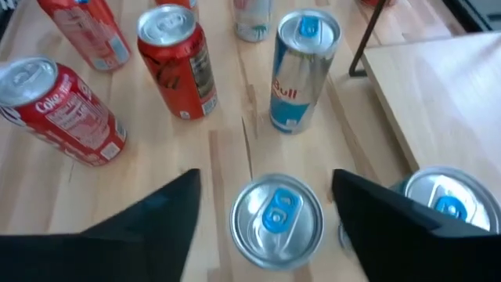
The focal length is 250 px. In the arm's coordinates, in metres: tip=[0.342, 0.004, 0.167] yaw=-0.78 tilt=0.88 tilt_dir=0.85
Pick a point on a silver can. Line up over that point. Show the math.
Silver can: pixel (277, 215)
Spot straight below the gripper: (273, 206)
Error right in the image: about 0.003 m
Error up in the image: about -0.004 m
Image right, in the arm's axes = (cos(yaw), sin(yaw)) = (cos(-0.78), sin(-0.78)) = (0.711, -0.703)
Image up, in the arm's axes = (-sin(yaw), cos(yaw)) = (0.703, 0.711)
Move = error right * image right + error up * image up = 0.003 * (0.711, -0.703) + (-0.004) * (0.703, 0.711) = (-0.001, -0.005) m
Target = tip + move = (0.342, 0.004) + (-0.001, -0.005) = (0.341, -0.001) m
Distance to move = sqrt((-0.001)^2 + (-0.005)^2) = 0.005 m
Lined up before moving (within 0.02 m)? 0.005 < 0.02, so yes
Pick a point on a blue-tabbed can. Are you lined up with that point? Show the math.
Blue-tabbed can: pixel (308, 32)
Spot straight below the gripper: (273, 206)
Error right in the image: about 0.035 m
Error up in the image: about 0.138 m
Image right, in the arm's axes = (cos(yaw), sin(yaw)) = (cos(-0.78), sin(-0.78)) = (0.711, -0.703)
Image up, in the arm's axes = (-sin(yaw), cos(yaw)) = (0.703, 0.711)
Move = error right * image right + error up * image up = 0.035 * (0.711, -0.703) + 0.138 * (0.703, 0.711) = (0.122, 0.074) m
Target = tip + move = (0.342, 0.004) + (0.122, 0.074) = (0.464, 0.078) m
Distance to move = sqrt(0.122^2 + 0.074^2) = 0.143 m
Lined up (within 0.02 m)? 0.143 >= 0.02, so no
